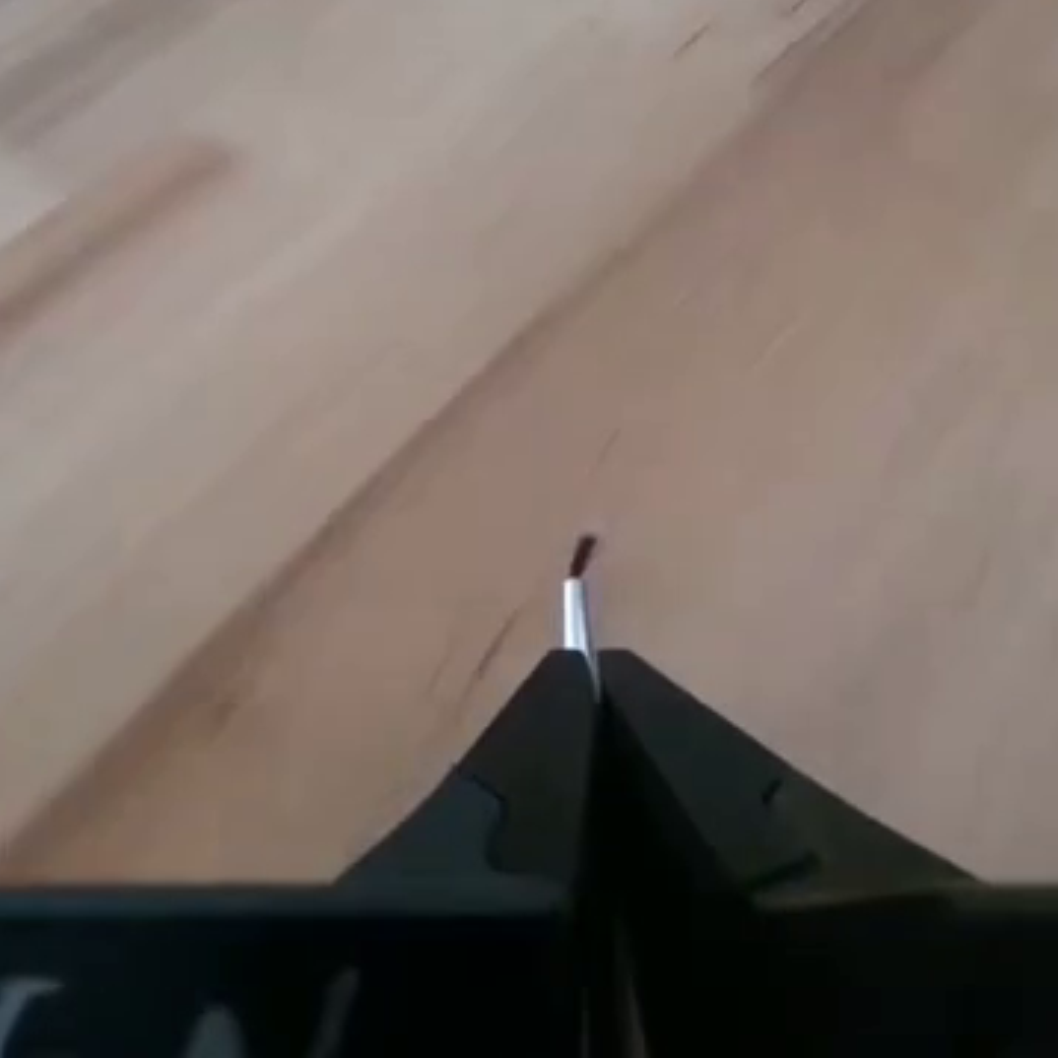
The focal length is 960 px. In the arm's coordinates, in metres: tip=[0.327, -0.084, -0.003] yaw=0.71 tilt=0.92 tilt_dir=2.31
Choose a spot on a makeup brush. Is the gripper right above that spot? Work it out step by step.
Makeup brush: pixel (577, 598)
Spot straight below the gripper: (595, 738)
Offset right in the image ≈ -0.001 m
Offset up in the image ≈ 0.019 m
Image right, in the arm's axes = (cos(yaw), sin(yaw)) = (cos(0.71), sin(0.71)) = (0.758, 0.652)
Image up, in the arm's axes = (-sin(yaw), cos(yaw)) = (-0.652, 0.758)
Move = offset right × image right + offset up × image up = -0.001 × (0.758, 0.652) + 0.019 × (-0.652, 0.758) = (-0.013, 0.014) m
Goal = tip + move = (0.327, -0.084) + (-0.013, 0.014) = (0.314, -0.070) m
Length of the move = √((-0.013)² + 0.014²) = 0.019 m
Lined up (within 0.02 m)? 0.019 < 0.02, so yes
